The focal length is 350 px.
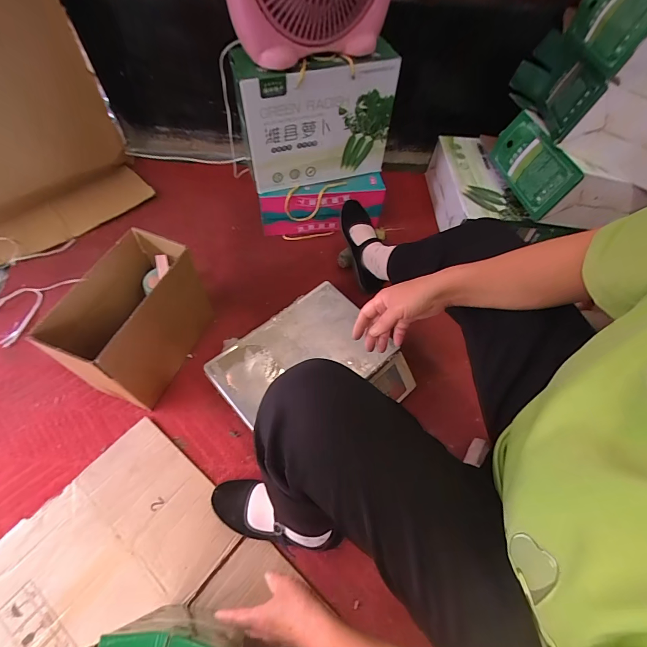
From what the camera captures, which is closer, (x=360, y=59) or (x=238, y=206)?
(x=360, y=59)

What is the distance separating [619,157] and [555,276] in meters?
0.660

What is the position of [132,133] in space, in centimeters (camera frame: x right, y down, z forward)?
(-64.5, -64.3, 116.8)

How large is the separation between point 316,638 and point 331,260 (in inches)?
31.61

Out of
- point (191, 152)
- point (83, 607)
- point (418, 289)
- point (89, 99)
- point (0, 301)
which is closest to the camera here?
point (418, 289)

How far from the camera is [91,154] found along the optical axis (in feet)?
3.512

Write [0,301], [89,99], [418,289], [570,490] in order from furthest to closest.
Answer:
[89,99] → [0,301] → [418,289] → [570,490]

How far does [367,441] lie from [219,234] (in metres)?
0.829

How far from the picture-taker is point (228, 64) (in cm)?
71.6

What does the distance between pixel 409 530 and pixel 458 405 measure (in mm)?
489

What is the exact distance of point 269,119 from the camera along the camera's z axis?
0.760 meters

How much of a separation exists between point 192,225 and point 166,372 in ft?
1.558

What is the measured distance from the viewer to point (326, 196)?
3.002ft

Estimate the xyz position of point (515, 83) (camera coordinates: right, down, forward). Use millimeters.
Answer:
(535, -668, 962)

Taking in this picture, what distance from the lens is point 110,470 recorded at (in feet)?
2.133

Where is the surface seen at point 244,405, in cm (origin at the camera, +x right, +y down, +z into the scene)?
(-14.5, 15.1, 63.4)

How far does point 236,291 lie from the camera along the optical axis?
0.902m

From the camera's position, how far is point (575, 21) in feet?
2.650

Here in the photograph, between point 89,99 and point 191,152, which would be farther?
point 191,152

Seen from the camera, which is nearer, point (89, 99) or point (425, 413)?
point (425, 413)

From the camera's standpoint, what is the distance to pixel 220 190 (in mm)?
1034

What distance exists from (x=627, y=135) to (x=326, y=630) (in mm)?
1080

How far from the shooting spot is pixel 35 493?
0.645 m
